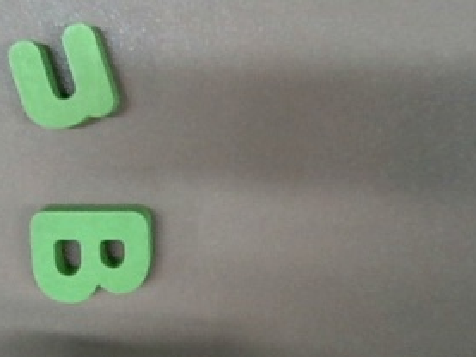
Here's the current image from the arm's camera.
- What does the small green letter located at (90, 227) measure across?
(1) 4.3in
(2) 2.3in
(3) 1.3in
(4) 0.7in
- 3
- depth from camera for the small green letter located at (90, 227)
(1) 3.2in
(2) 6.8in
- 2
